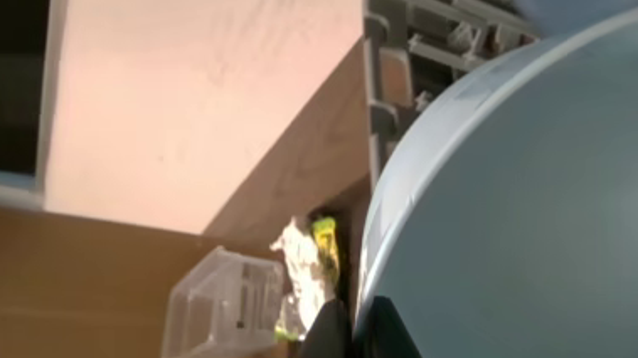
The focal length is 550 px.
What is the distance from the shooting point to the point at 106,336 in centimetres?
120.1

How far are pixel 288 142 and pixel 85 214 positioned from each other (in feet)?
2.01

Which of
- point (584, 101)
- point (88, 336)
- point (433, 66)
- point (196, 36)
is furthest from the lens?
point (88, 336)

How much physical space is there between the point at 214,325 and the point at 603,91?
25.83 inches

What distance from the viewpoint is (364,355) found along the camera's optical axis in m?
0.08

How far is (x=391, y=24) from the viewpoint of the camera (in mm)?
469

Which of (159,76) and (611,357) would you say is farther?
(159,76)

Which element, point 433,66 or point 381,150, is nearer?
point 381,150

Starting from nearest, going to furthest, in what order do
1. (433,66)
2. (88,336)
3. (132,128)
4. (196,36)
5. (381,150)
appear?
(381,150) < (433,66) < (196,36) < (132,128) < (88,336)

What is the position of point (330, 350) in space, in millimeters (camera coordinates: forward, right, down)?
(79, 2, 24)

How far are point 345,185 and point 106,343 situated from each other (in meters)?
0.79

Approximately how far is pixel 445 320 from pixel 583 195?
4.9cm

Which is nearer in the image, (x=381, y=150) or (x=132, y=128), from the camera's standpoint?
(x=381, y=150)

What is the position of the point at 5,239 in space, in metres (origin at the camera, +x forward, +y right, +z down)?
(1.191, -0.659, 0.126)

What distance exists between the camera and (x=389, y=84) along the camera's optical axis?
45.9 cm

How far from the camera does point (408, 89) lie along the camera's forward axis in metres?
0.44

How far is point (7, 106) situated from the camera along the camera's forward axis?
0.92m

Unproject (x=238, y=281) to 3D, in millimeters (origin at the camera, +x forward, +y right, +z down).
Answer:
(749, -107, 137)

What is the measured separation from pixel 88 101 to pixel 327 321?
0.85 m

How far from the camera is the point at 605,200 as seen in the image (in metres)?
0.14

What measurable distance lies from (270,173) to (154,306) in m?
0.52

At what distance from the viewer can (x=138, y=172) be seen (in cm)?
105.8

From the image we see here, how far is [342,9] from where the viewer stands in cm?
65.9
